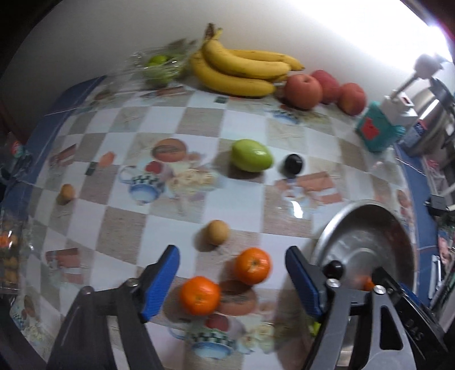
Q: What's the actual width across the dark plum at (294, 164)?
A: It's about 25 millimeters across.
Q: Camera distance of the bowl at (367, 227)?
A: It's about 201 millimeters away.
